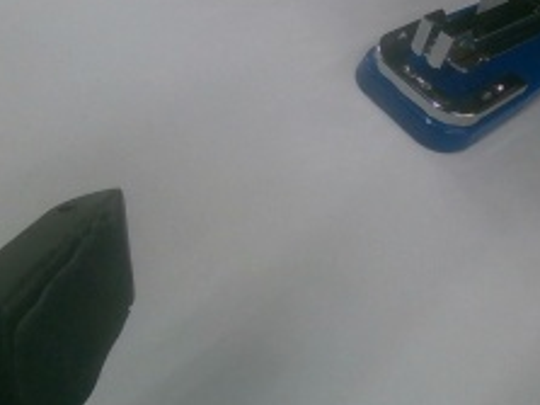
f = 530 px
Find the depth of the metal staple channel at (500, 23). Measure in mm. Roughly 203 millimeters from the viewpoint.
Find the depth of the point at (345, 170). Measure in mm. Roughly 192 millimeters from the viewpoint.
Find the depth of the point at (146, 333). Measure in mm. Roughly 151 millimeters from the viewpoint.
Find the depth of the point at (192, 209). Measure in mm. Roughly 176 millimeters from the viewpoint.
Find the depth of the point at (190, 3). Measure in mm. Roughly 237 millimeters from the viewpoint.
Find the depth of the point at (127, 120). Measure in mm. Roughly 195 millimeters from the viewpoint.
